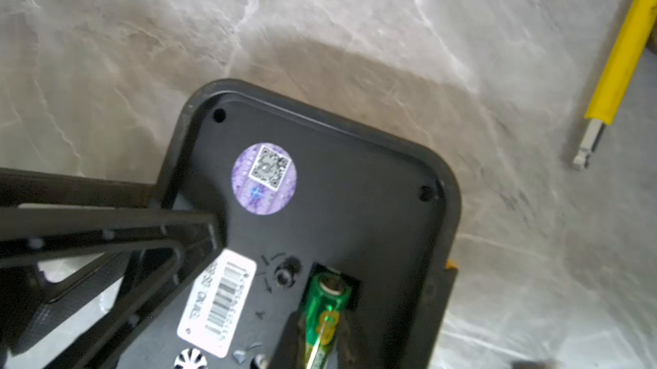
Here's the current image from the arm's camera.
- Along the approach direction, how far must the gripper still advance to reach the green battery seen at (x=326, y=296) (cm)?
- 0.9 cm
- Estimate how far the green battery seen at (x=326, y=296) sits to the left or right of the gripper tips. Use cm.
- 0.2 cm right
- How far up or down in the gripper frame must the TCP shift to be aligned with the green battery seen at (x=326, y=296) (cm)?
- 0.3 cm up
